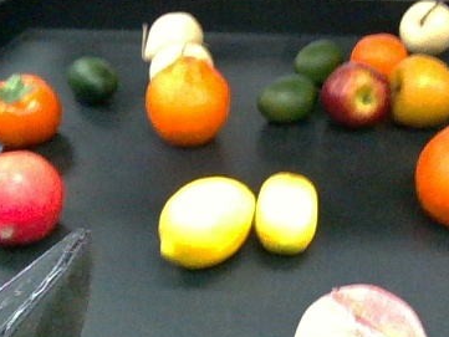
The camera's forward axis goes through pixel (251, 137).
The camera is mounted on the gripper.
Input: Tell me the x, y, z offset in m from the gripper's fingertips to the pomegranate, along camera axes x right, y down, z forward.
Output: [-0.208, 0.027, 0.314]
